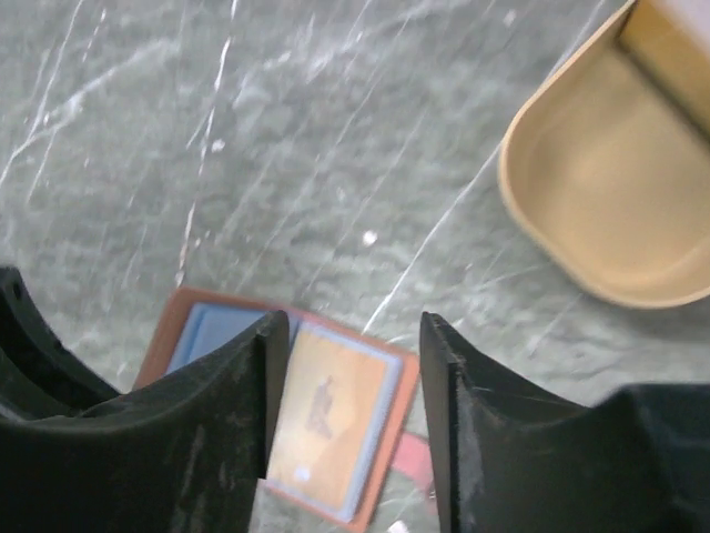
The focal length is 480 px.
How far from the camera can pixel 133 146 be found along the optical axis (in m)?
0.317

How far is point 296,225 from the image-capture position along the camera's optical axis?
27.8 cm

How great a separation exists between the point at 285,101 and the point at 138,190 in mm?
117

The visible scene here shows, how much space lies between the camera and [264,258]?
0.286 meters

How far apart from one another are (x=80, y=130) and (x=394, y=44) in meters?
0.224

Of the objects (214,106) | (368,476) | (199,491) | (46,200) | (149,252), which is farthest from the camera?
(46,200)

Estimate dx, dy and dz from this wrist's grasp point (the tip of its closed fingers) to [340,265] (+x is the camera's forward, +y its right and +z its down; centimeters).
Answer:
(12.1, -0.8, -1.8)

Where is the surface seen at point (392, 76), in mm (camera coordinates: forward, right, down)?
(257, 20, -102)

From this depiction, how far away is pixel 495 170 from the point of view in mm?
240

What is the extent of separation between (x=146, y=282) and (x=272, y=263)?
93mm

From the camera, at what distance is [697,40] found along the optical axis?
0.537 feet

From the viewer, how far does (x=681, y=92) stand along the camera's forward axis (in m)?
0.193

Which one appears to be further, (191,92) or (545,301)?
(191,92)

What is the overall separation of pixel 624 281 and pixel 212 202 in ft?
0.756

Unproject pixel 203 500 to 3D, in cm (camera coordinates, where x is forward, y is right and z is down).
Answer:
(7.9, -2.5, 3.8)

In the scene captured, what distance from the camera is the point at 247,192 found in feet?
0.947

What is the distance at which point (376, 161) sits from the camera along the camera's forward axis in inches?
10.27

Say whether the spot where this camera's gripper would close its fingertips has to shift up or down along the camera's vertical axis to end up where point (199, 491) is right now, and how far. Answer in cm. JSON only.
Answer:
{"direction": "down", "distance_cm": 1.8}

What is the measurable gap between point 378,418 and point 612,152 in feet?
0.582

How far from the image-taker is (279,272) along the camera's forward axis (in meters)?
0.283

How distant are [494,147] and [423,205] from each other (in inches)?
1.82

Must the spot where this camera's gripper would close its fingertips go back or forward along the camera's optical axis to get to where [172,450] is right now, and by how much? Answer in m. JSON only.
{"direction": "back", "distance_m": 0.082}

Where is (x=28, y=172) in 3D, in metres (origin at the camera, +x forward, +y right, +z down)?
(0.350, -0.234, -0.067)

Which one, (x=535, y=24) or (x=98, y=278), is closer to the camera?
(x=535, y=24)

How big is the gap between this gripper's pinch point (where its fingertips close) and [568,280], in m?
0.132

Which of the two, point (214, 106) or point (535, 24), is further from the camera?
point (214, 106)

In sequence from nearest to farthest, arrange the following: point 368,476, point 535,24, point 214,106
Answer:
point 535,24 → point 368,476 → point 214,106
